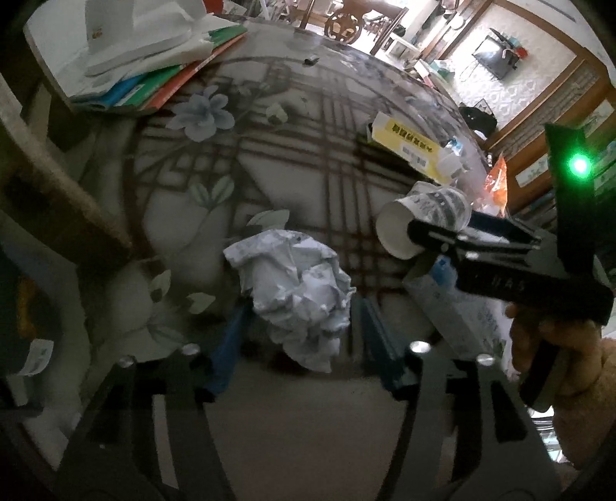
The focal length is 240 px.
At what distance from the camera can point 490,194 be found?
0.25 meters

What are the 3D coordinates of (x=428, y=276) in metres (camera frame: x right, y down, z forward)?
(0.096, 0.027, 0.167)

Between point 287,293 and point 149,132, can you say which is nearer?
point 287,293

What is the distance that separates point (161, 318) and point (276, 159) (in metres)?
0.16

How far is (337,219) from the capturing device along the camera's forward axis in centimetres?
19.9

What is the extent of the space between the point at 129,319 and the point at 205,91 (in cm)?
23.8

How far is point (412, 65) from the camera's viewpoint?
281.5 cm

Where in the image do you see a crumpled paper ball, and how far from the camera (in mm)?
[296,292], 111 mm

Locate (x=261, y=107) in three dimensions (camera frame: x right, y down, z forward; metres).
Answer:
(-0.049, -0.147, 0.226)

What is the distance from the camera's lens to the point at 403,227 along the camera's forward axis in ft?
0.62

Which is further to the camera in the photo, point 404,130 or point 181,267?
point 404,130

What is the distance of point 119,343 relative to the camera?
0.10m

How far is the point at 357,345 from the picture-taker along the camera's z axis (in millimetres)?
162

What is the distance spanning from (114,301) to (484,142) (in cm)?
303.3

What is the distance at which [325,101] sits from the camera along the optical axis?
27.2 cm

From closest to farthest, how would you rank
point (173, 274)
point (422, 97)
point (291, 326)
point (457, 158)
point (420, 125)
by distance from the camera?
point (291, 326)
point (173, 274)
point (457, 158)
point (420, 125)
point (422, 97)

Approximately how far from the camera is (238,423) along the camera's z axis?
11.3cm

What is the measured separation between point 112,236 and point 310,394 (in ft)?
0.54
